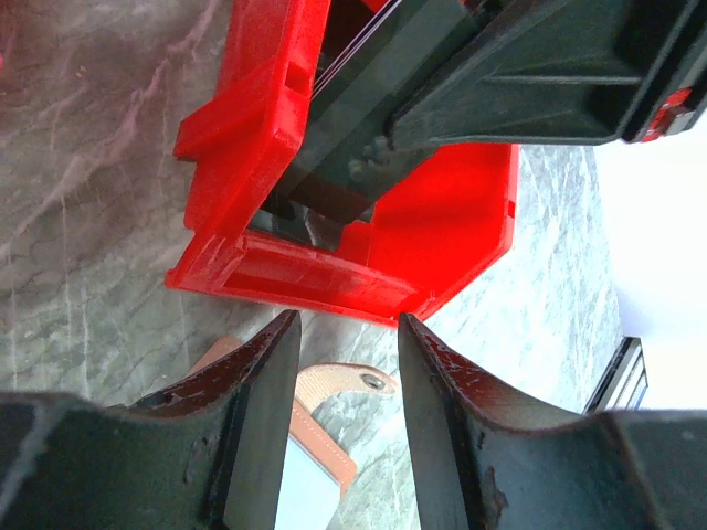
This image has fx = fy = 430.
Quick one: depth of the surface at column 513, row 261? Use centimetres.
About 34.3 centimeters from the camera.

Quick one: depth of the red bin at column 381, row 245? Use centimetres.
About 22.2 centimeters from the camera.

Quick one: depth of the surface at column 445, row 317? Use centimetres.
About 28.2 centimeters from the camera.

